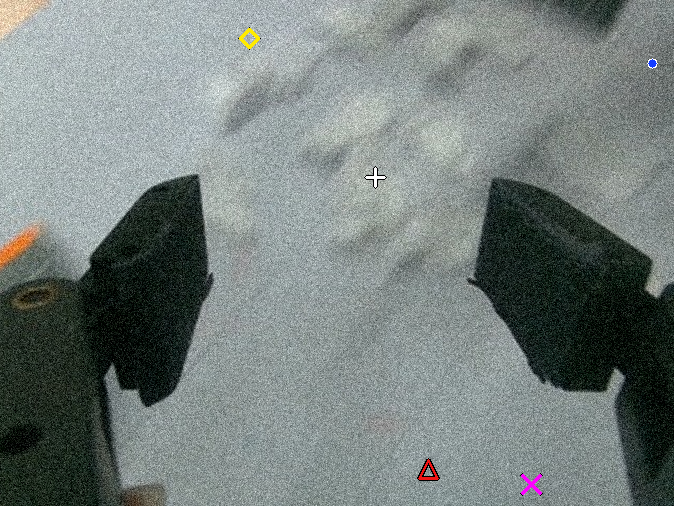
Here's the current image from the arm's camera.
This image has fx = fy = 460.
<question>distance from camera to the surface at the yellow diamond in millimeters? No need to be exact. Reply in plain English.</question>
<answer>I'd estimate 300 millimeters.</answer>
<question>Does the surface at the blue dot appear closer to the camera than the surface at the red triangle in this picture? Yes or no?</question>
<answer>No</answer>
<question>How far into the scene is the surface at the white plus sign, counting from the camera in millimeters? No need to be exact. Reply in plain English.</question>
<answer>The surface at the white plus sign sits about 235 millimeters away.</answer>
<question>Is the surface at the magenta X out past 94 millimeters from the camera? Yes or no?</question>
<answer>Yes</answer>
